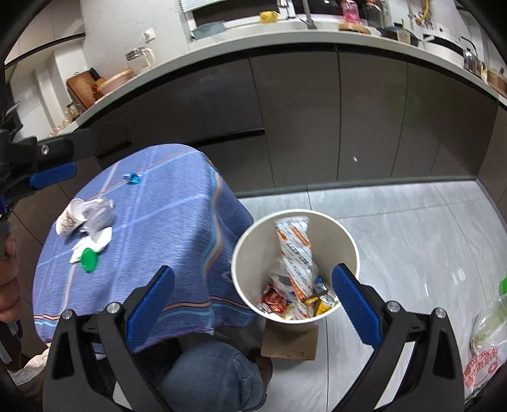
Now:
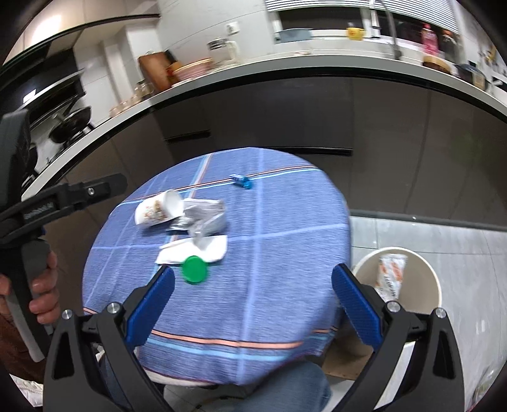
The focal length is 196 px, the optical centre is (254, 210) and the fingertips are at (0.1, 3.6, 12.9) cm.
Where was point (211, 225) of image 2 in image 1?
[97, 220]
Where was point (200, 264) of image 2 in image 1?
[92, 254]
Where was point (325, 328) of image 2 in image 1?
[197, 301]
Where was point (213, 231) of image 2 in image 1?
[103, 225]
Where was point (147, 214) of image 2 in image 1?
[62, 223]
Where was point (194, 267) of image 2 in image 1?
[88, 258]
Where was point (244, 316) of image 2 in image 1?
[112, 290]
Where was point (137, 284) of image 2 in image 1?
[60, 284]
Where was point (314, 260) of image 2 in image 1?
[167, 232]
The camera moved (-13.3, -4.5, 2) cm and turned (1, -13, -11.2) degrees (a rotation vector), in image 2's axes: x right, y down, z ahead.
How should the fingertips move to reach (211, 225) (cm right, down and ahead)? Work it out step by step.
Same point in image 1: (97, 220)
Lens distortion: too large to triangulate
Estimated depth ≈ 27.6 cm
Right of the camera = (x − centre x) × depth ÷ focal length = (211 − 254) × 27.6 ÷ 196 = -6.1 cm
Down from the camera = (y − centre y) × depth ÷ focal length = (225 − 210) × 27.6 ÷ 196 = 2.1 cm
Offset = (right, down, depth) − fingertips = (-6.1, 2.1, 27.6) − (0.1, 3.6, 12.9) = (-6.2, -1.5, 14.7) cm
Between the fingers? no
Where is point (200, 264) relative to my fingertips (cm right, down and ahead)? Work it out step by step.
Same point in image 1: (92, 254)
Lens distortion: too large to triangulate
Estimated depth ≈ 24.5 cm
Right of the camera ≈ -7.1 cm
Down from the camera ≈ 7.1 cm
Offset = (right, down, depth) − fingertips = (-7.1, 7.1, 24.5) − (0.1, 3.6, 12.9) = (-7.2, 3.5, 11.6) cm
Between the fingers? no
